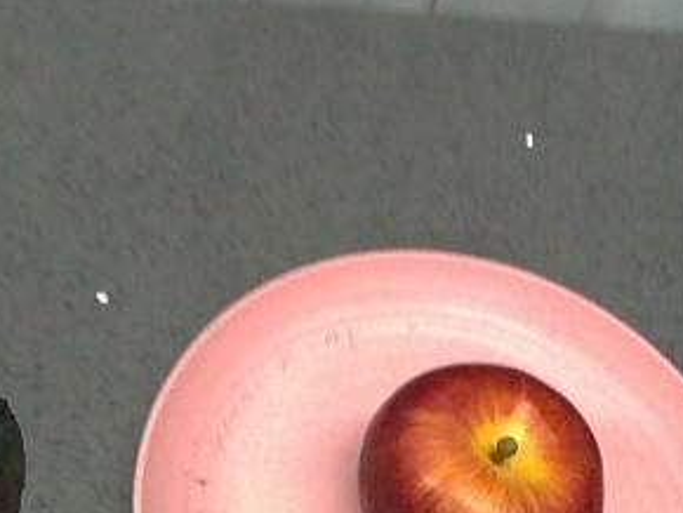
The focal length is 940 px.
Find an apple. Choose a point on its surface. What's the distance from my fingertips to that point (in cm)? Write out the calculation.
Where the fingertips would meet: at (413, 439), depth ~ 10.2 cm
Apple: at (479, 467), depth ~ 28.6 cm
Forward = object depth - fingertip depth = 28.6 - 10.2 = 18.4 cm
Right of the fingertips ~ 3.9 cm
Down from the fingertips ~ 4.2 cm
Straight-line distance = sqrt(forward**2 + right**2 + down**2) = sqrt(18.4**2 + 3.9**2 + 4.2**2) = 19.3 cm
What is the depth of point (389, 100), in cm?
53.3
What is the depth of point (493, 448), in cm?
29.2
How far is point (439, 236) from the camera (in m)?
0.46
